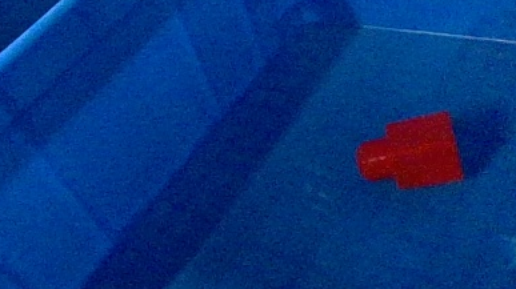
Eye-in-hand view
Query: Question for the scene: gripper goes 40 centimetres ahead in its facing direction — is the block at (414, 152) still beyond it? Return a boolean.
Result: false
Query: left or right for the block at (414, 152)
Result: right
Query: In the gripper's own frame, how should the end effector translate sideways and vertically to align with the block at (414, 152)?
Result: right: 12.1 centimetres and down: 7.6 centimetres
